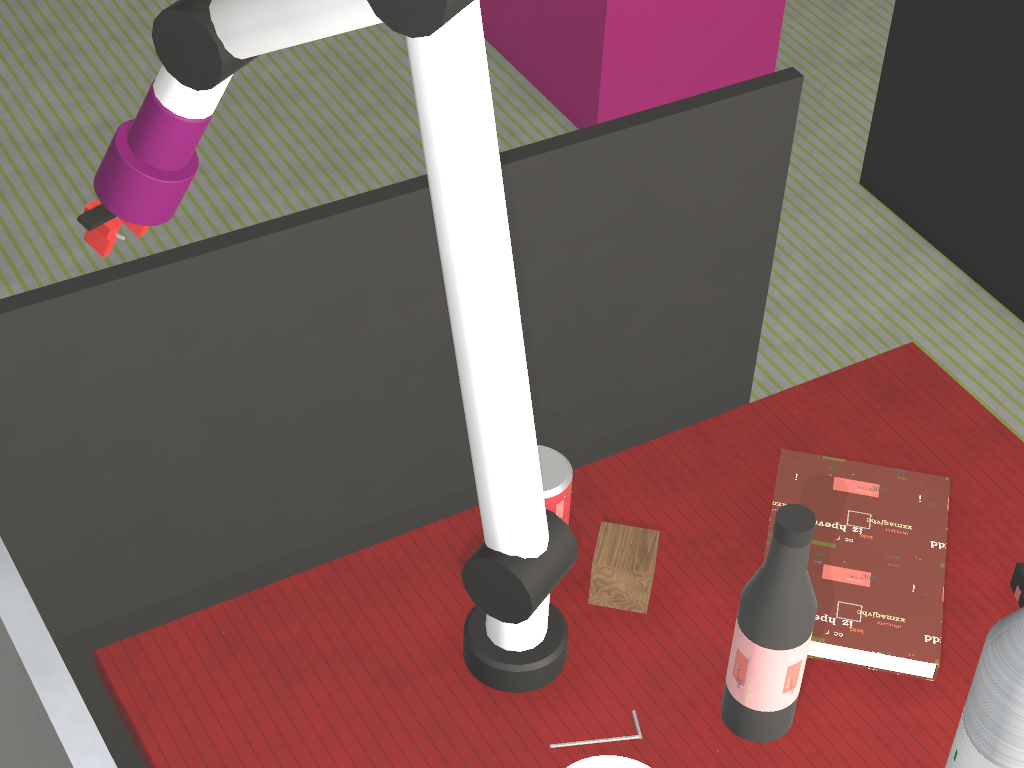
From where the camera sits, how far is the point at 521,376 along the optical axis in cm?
138.7

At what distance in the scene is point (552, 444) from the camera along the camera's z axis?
2126mm

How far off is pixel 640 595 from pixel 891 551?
0.235 m

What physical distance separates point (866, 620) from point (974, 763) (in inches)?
10.61

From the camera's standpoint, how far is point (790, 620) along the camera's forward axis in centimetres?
143.5

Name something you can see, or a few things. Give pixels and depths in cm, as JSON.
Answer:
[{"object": "bottle", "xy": [772, 634], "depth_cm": 144.2}, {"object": "book", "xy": [871, 560], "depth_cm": 165.7}]

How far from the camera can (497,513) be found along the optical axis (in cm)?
145.2

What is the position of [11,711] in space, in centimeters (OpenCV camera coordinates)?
(-30.9, 20.2, 115.6)

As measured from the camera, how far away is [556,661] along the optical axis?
5.086 ft

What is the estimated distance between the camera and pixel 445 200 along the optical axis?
1289 mm

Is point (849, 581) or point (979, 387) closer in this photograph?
point (849, 581)

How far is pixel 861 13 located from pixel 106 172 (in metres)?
2.816

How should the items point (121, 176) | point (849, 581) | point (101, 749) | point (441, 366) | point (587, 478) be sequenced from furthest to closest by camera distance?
point (441, 366) → point (587, 478) → point (849, 581) → point (121, 176) → point (101, 749)

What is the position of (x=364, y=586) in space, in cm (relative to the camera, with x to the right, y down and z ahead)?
(-12.9, 17.7, 164.0)

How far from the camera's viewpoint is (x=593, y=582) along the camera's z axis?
1.616 metres

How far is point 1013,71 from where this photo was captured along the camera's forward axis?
3069mm

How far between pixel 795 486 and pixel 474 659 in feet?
1.198

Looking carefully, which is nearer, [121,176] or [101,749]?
[101,749]
